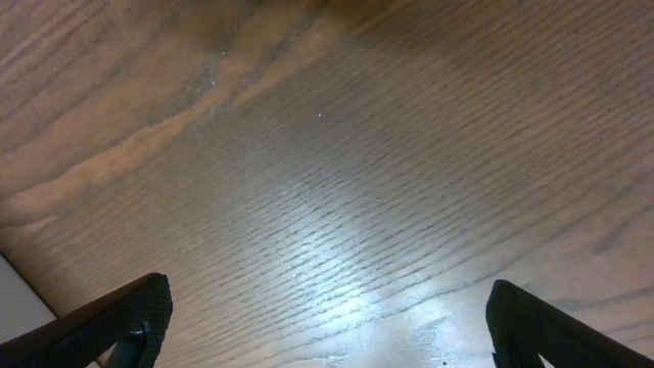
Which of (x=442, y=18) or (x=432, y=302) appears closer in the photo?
(x=442, y=18)

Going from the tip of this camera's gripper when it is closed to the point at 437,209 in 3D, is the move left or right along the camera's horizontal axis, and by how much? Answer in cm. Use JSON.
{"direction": "right", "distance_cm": 6.7}

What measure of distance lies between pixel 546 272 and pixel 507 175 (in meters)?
0.069

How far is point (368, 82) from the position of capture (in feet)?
0.578

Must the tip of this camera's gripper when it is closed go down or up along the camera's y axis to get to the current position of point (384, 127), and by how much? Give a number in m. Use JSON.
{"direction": "up", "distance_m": 0.065}

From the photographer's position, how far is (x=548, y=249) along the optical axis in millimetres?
197

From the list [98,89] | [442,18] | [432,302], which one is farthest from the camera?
[432,302]

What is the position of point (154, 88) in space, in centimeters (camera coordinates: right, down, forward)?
(-9.5, -5.3, 18.5)

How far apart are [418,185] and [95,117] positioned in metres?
0.192

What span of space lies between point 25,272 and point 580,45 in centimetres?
36.5

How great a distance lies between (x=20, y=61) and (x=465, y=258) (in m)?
0.282

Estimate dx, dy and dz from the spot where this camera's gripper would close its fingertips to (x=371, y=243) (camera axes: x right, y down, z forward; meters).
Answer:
(0.029, 0.003, 0.109)

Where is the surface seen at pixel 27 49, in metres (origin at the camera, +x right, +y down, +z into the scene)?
(-0.165, -0.074, 0.183)

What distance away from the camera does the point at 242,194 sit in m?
0.200

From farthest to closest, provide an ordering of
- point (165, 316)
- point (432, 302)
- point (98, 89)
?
point (432, 302) → point (98, 89) → point (165, 316)

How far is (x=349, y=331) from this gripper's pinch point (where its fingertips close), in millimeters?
146

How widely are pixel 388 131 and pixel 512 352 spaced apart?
0.404ft

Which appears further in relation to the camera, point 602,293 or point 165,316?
point 602,293

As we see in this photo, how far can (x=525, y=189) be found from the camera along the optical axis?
0.613 feet

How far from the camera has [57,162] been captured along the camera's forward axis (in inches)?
7.94

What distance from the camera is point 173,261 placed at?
217 mm

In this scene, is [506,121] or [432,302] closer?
[506,121]

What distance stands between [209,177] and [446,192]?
0.139 metres

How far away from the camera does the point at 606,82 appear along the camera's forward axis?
16.8 cm

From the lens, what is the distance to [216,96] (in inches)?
7.23

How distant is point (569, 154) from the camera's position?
0.180 meters

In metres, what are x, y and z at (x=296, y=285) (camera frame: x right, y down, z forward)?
(-0.018, 0.067, 0.215)
